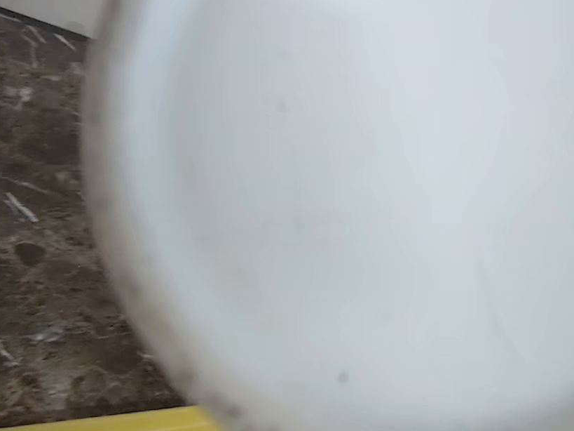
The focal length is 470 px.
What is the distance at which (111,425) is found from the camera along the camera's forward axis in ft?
1.038

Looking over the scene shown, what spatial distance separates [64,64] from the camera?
1.570 ft

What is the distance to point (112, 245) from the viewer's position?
62 mm

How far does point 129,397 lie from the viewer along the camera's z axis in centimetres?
34.0

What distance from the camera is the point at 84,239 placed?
1.280 feet

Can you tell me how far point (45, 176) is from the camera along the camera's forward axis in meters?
0.406
